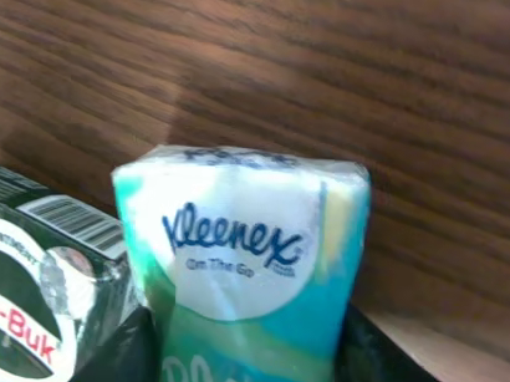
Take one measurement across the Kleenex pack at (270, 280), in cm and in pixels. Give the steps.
Actual size ≈ 4.4 cm
Edge pixels: (134, 280), (353, 280)
Size in pixels = 353 - 134 = 219 px
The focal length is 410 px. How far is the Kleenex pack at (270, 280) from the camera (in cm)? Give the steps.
Depth = focal length * actual size / size in pixels = 410 * 4.4 / 219 = 8.2 cm
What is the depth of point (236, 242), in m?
0.07
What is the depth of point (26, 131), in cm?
12.5
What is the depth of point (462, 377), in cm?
9.6
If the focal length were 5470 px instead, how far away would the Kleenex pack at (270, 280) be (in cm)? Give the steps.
Depth = focal length * actual size / size in pixels = 5470 * 4.4 / 219 = 109.9 cm
